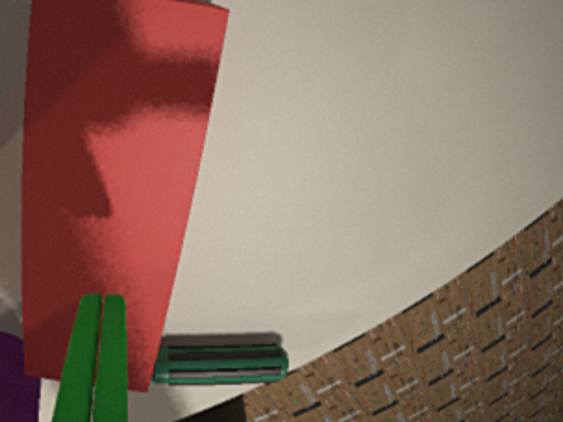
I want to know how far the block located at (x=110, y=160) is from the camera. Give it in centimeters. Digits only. 13.7
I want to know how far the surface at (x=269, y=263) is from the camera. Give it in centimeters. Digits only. 22.7
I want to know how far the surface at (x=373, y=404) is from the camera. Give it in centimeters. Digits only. 168.9
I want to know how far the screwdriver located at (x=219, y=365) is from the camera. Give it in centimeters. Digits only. 23.1
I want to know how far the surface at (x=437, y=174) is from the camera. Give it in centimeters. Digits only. 22.7
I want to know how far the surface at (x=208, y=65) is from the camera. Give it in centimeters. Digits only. 13.1
